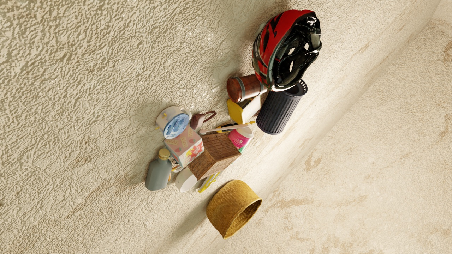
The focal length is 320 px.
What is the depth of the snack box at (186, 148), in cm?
103.4
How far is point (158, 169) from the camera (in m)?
1.023
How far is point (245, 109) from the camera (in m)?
1.132
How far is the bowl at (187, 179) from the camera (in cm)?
125.3
